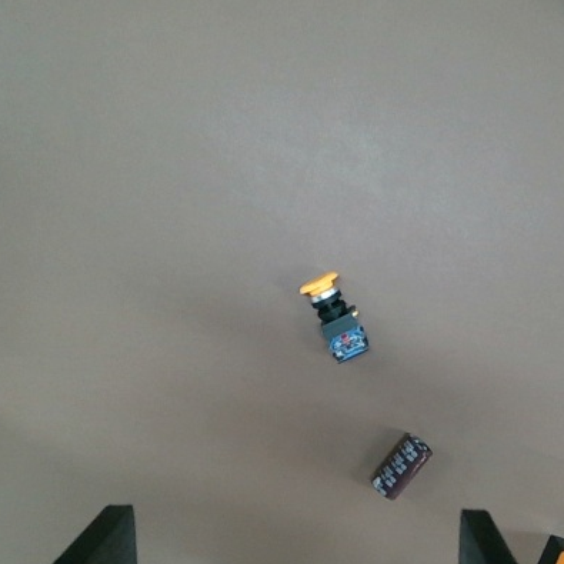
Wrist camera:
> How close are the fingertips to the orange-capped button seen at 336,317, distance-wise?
~0.355 m.
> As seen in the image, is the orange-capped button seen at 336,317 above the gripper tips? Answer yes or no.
Yes.
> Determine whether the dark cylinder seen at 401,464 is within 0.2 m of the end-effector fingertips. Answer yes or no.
No.
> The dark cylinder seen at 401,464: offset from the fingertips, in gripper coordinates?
Right by 0.075 m, down by 0.120 m, forward by 0.356 m.
